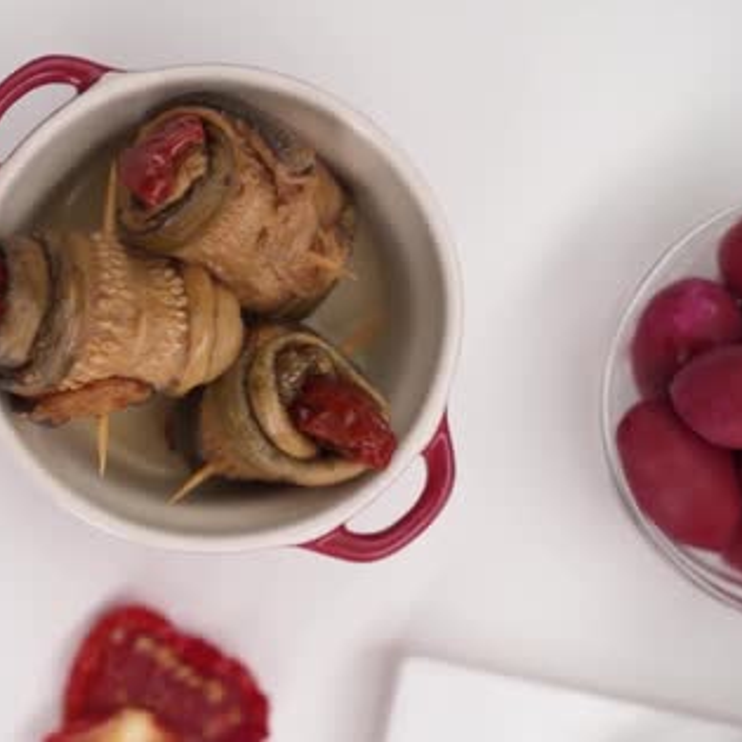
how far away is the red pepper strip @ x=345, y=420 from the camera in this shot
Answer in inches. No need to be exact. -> approx. 12 in
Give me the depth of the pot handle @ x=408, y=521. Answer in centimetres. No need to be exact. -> approx. 33 cm
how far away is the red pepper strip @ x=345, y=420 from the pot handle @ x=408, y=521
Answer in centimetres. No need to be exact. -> approx. 4 cm
